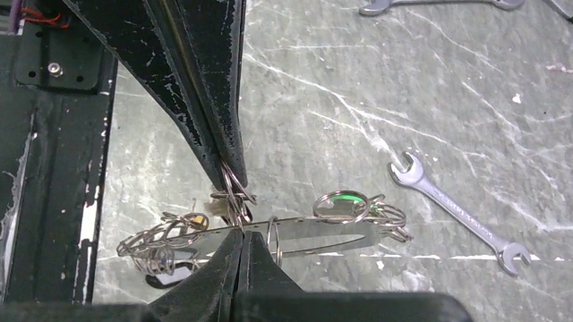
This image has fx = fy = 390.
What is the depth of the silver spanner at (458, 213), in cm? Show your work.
True span ≈ 14.0 cm
Edges: (406, 170), (513, 258)
Span in pixels = √((513 − 406)² + (258 − 170)²) = 139 px
Distance from the camera = focal length × true span / span in pixels = 390 × 14.0 / 139 = 39.3 cm
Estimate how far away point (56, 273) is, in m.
0.32
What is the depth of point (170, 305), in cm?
7.8
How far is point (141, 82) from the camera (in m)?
0.11
